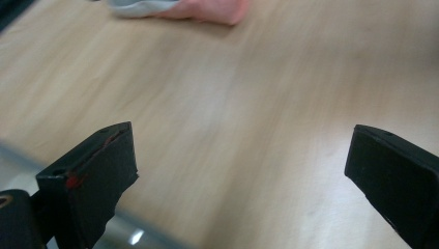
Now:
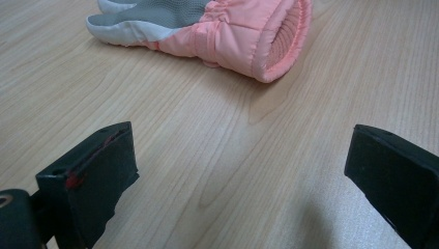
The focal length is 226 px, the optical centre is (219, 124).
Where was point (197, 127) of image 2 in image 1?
[292, 157]
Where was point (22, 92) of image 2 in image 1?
[141, 132]
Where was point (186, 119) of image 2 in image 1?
[283, 151]
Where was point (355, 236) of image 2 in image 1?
hidden
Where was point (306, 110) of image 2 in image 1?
hidden
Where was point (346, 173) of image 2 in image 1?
on the gripper
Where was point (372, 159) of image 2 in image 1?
on the gripper
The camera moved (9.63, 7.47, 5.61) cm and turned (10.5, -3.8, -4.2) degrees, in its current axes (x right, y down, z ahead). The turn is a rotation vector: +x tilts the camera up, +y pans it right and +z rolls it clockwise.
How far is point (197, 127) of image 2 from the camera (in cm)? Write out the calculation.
Same point in image 1: (292, 157)
Lens distortion: small
Without the rotation = (292, 157) rotated by (-10.5, 3.8, 4.2) degrees = (309, 209)
Parallax in x = 309 − 197 = 112 px
Pixels from centre = 309 − 219 = 90 px
Depth = (focal length × move right − pixels from centre × move ahead) ÷ parallax = (226 × 9.63 − 90 × 5.61) ÷ 112 = (2176.38 − 504.9) ÷ 112 = 1671.48 ÷ 112 = 14.9 cm
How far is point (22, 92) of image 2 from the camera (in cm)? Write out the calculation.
Same point in image 1: (141, 132)
Lens distortion: small
Without the rotation = (141, 132) rotated by (-10.5, 3.8, 4.2) degrees = (154, 168)
Parallax in x = 154 − 22 = 132 px
Pixels from centre = 154 − 219 = -65 px
Depth = (focal length × move right − pixels from centre × move ahead) ÷ parallax = (226 × 9.63 − (-65) × 5.61) ÷ 132 = (2176.38 − (-364.65)) ÷ 132 = 2541.03 ÷ 132 = 19.3 cm
